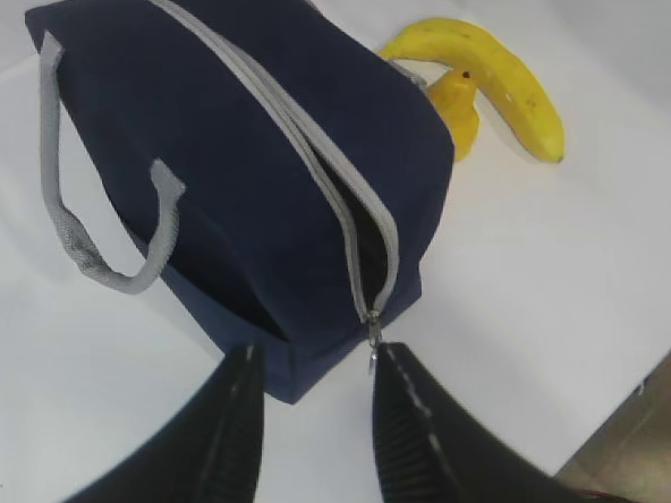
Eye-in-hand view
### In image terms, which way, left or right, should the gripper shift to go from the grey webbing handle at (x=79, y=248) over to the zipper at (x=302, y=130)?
Right.

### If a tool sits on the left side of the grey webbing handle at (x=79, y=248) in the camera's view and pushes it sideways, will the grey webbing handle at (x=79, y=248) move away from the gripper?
No.

